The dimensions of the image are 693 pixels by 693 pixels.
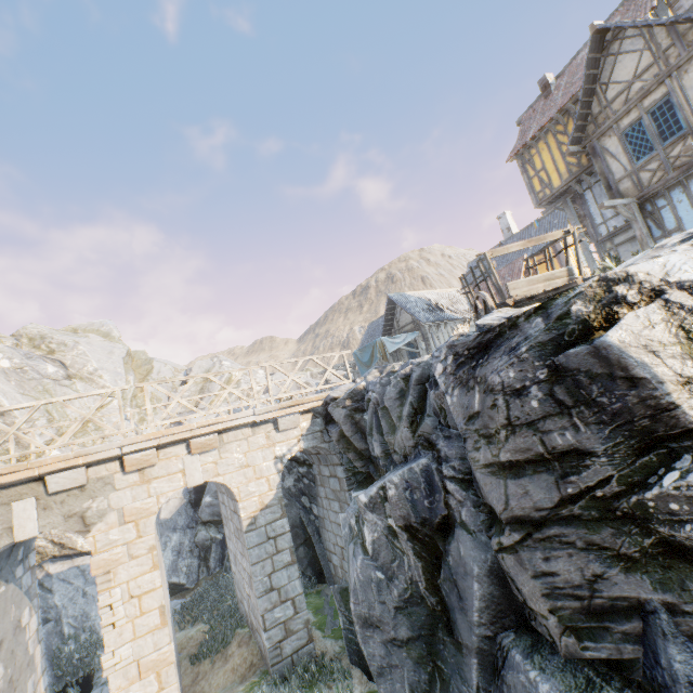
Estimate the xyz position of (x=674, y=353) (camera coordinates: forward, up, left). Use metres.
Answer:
(3.50, -0.07, -3.30)

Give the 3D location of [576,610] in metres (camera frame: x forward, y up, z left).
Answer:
(4.11, -3.12, -2.73)

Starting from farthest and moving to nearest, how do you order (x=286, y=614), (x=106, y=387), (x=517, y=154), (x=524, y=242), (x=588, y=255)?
(x=106, y=387), (x=517, y=154), (x=588, y=255), (x=286, y=614), (x=524, y=242)

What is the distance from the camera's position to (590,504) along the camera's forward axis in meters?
4.00

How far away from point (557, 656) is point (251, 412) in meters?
7.39

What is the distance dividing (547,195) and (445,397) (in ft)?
53.4

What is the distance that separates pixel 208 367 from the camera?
31766 mm

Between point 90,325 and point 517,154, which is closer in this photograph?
point 517,154

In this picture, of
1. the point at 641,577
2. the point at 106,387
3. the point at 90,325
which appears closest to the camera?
the point at 641,577

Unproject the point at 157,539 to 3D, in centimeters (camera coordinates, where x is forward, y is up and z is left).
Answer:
(888, -495, 484)

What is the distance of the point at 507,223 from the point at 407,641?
31535mm

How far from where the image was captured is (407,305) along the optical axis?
2356cm

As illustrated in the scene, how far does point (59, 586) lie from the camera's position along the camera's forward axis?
16047 mm

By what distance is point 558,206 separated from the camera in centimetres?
1781

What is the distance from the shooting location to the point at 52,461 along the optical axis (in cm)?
712

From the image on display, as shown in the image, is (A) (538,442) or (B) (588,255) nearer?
(A) (538,442)

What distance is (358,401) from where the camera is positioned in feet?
29.3

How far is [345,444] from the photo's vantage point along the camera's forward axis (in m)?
9.16

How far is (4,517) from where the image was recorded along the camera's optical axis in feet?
22.3

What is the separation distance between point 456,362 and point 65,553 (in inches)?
886

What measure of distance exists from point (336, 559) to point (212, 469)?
580 centimetres

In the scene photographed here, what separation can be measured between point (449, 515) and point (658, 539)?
8.84ft
